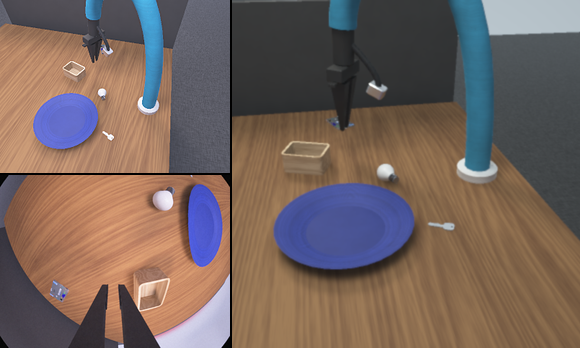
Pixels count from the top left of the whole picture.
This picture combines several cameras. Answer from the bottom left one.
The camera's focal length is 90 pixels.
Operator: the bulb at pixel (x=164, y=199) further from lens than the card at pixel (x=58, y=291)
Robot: no
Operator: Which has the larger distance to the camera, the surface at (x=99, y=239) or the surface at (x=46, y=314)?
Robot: the surface at (x=46, y=314)
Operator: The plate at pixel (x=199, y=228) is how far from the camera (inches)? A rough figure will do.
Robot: Roughly 5 in from the viewpoint.
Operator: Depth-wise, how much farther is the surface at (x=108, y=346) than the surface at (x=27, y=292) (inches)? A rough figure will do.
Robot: Roughly 9 in farther from the camera.
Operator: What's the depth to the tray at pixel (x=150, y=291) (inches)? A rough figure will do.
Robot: About 8 in.
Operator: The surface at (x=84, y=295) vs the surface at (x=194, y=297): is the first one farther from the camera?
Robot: no
